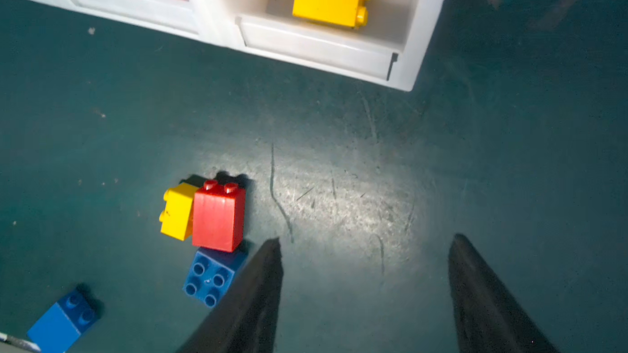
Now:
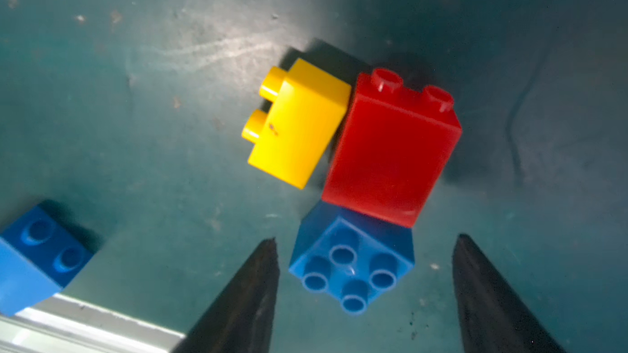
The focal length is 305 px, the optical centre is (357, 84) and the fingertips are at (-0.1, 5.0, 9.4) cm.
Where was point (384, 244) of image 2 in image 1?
[220, 262]
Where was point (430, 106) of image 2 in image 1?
[224, 191]
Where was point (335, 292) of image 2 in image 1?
[201, 294]
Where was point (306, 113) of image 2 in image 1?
[178, 203]
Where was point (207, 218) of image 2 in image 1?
[153, 278]
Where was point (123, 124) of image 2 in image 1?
[116, 229]
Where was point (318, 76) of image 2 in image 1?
[187, 187]
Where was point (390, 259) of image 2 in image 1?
[224, 270]
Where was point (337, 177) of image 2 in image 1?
[195, 231]
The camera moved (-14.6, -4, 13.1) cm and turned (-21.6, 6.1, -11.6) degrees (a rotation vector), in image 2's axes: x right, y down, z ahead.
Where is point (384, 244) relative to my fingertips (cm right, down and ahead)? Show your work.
Same point in image 1: (220, 262)
Lens distortion: small
Corrected for the turn = (220, 262) rotated by (21.6, -6.1, 11.6) degrees = (177, 106)
Shift in x = 177 - 384 = -207 px
Pixels from centre = 177 - 357 = -180 px
Depth = (focal length * move right - pixels from centre * move ahead) / shift = (305 * (-14.6) - (-180) * 13.1) / (-207) = (-4453 - (-2358)) / (-207) = -2095 / (-207) = 10.1 cm
Right of the camera ≈ 0.9 cm
Down from the camera ≈ 5.0 cm
Offset = (right, down, depth) - fingertips = (0.9, 5.0, 10.1) - (-0.1, 5.0, 9.4) = (1.0, 0.0, 0.7) cm
Between the fingers? maybe
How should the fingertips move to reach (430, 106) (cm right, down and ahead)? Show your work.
Same point in image 1: (224, 191)
Lens distortion: small
Corrected for the turn = (224, 191) rotated by (21.6, -6.1, 11.6) degrees = (182, 43)
Shift in x = 182 - 430 = -248 px
Pixels from centre = 182 - 357 = -175 px
Depth = (focal length * move right - pixels from centre * move ahead) / shift = (305 * (-14.6) - (-175) * 13.1) / (-248) = (-4453 - (-2292.5)) / (-248) = -2160.5 / (-248) = 8.7 cm
Right of the camera = (x - centre x) * depth / focal length = (430 - 357) * 8.7 / 305 = 2.1 cm
Down from the camera = (y - centre y) * depth / focal length = (106 - 84) * 8.7 / 305 = 0.6 cm
Offset = (right, down, depth) - fingertips = (2.1, 0.6, 8.7) - (-0.1, 5.0, 9.4) = (2.2, -4.4, -0.7) cm
Between the fingers? no
